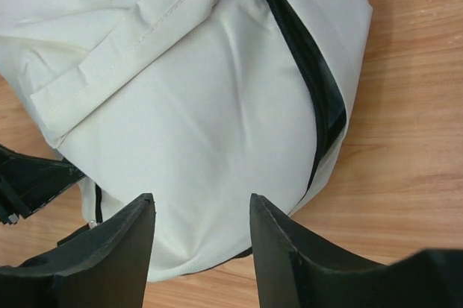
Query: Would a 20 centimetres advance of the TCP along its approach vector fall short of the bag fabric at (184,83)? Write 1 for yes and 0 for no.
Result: 0
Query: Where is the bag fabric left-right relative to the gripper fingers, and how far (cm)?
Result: Estimate: 0.7 centimetres to the left.
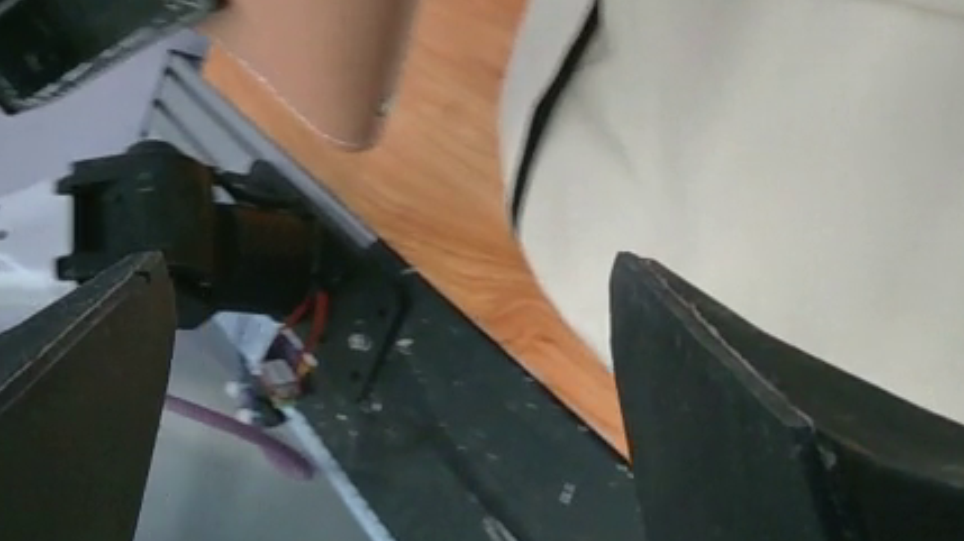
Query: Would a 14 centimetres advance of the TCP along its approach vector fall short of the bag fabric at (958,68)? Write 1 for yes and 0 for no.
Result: 0
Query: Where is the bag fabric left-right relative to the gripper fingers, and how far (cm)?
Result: Estimate: 15.1 centimetres to the right.
